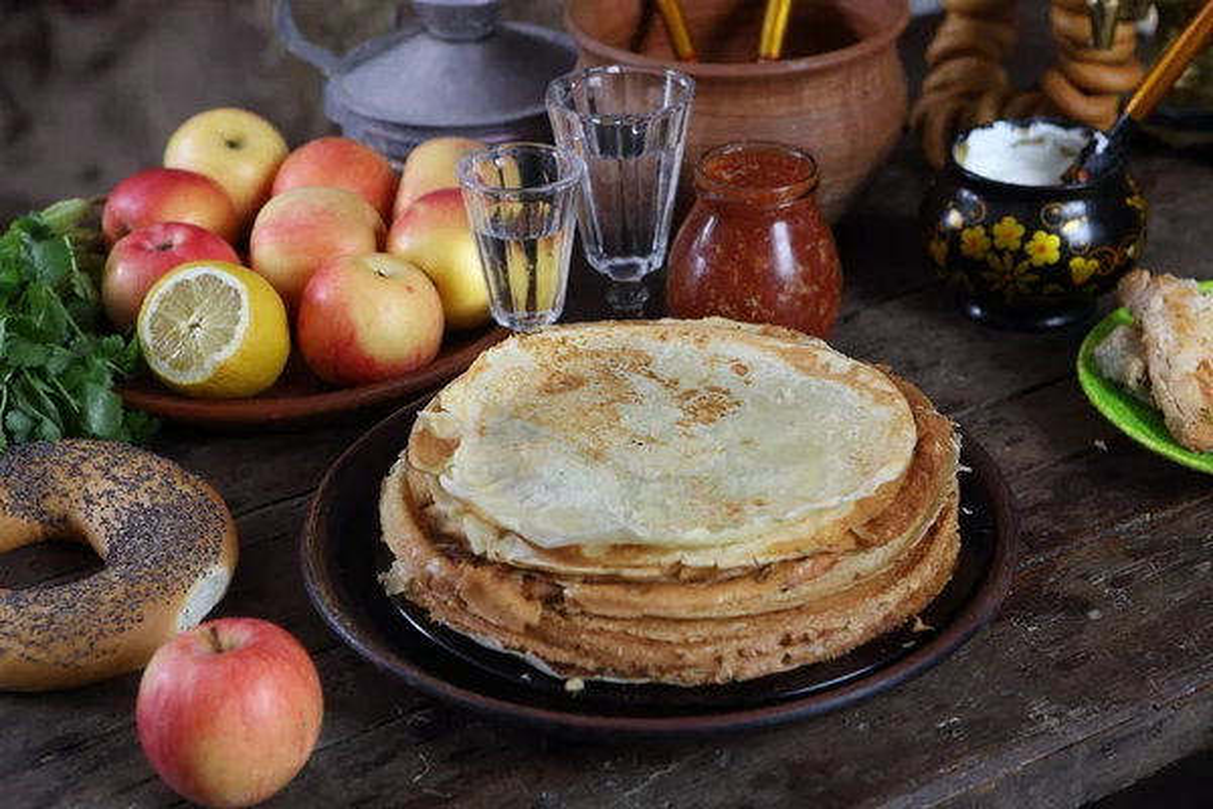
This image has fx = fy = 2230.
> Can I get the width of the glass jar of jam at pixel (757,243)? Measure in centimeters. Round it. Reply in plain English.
To grasp the glass jar of jam at pixel (757,243), the gripper must open about 9 centimeters.
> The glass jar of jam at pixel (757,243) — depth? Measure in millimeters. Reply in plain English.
The glass jar of jam at pixel (757,243) appears at a camera distance of 1083 millimeters.
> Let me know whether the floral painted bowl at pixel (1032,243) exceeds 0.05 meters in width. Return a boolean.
true
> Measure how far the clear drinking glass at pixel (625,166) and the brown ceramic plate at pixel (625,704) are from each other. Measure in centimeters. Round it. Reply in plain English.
Measured in 3D, the distance from the clear drinking glass at pixel (625,166) to the brown ceramic plate at pixel (625,704) is 33 centimeters.
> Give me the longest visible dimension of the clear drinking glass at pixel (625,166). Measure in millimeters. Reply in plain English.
End to end, the clear drinking glass at pixel (625,166) spans about 126 millimeters.
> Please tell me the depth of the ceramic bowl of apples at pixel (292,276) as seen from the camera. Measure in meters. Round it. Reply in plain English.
The z-distance from the camera to the ceramic bowl of apples at pixel (292,276) is 1.12 meters.
